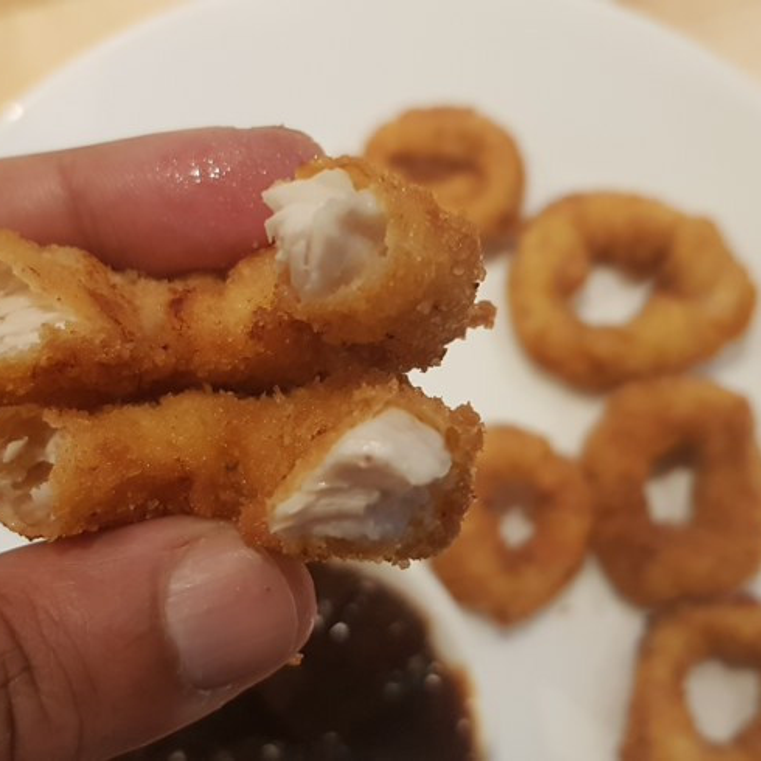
The fried ring with hole seen at (639, 249) and the point at (168, 525): which of them is farther from the lens?
Answer:
The fried ring with hole seen at (639, 249).
Which one is more in the foreground, the point at (684, 305) or the point at (260, 569)?
Answer:
The point at (260, 569).
At what distance from the camera does the point at (184, 587) appear, in metres?
Answer:
About 0.124m.
